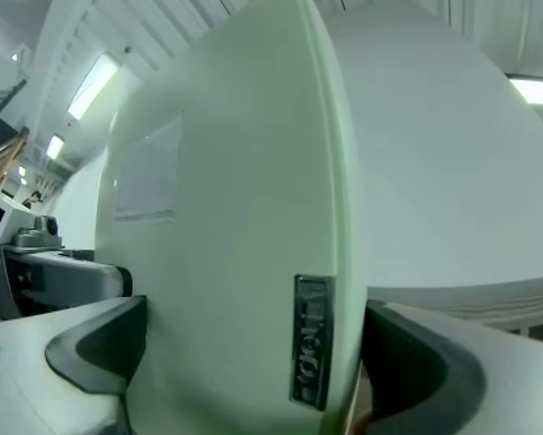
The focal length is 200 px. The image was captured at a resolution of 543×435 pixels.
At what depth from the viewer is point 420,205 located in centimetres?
37.3

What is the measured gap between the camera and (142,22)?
3.122 feet

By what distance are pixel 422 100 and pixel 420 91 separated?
46mm

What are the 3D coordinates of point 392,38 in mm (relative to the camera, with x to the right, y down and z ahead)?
(550, -745, 594)

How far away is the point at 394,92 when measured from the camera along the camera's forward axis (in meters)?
0.493

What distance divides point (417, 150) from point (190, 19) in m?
1.722

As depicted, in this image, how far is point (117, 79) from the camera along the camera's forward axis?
1396mm

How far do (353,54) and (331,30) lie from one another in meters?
0.416

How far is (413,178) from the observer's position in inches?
15.62

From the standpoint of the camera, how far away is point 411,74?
48.6cm

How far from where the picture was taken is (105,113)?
5.889ft

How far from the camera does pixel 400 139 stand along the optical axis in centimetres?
43.9

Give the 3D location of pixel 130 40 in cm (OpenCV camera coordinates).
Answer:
(-120.4, -152.5, 106.3)

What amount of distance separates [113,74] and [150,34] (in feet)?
1.506

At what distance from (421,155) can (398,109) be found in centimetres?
17.3

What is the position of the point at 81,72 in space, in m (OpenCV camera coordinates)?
(-1.676, -1.257, 1.019)

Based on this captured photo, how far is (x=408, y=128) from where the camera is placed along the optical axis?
436mm
